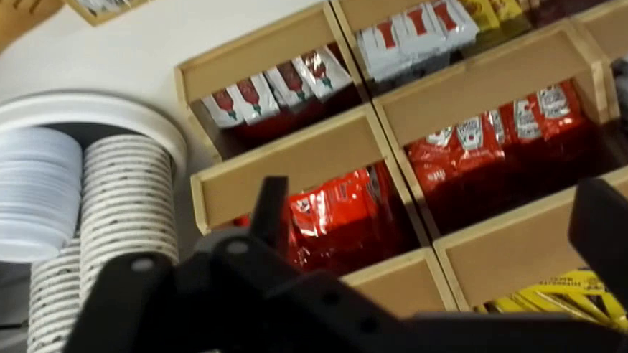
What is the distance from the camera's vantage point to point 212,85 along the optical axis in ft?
1.65

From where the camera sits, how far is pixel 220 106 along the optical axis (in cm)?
53.9

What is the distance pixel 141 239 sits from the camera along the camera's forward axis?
497 millimetres

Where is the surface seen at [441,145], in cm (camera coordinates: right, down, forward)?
(10.5, -2.6, 43.2)

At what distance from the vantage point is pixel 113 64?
19.55 inches

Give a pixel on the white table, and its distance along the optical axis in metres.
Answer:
(102,57), 0.488 metres

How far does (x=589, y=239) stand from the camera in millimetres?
149

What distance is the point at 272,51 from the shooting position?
49.7 centimetres

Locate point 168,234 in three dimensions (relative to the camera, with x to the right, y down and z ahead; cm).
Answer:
(-14.3, 5.6, 52.7)

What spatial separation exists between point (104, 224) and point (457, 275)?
328mm

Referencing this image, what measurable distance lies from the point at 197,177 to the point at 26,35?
0.612 ft

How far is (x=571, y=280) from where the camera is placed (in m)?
0.36

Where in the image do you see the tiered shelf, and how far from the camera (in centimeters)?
[290,166], 43.5 centimeters

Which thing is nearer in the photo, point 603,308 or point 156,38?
point 603,308

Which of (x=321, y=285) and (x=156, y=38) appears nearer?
(x=321, y=285)

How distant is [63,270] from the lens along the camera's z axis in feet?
1.74

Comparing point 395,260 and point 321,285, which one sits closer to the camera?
point 321,285

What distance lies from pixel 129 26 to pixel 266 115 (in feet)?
0.53

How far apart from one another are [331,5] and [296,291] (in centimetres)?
43.2
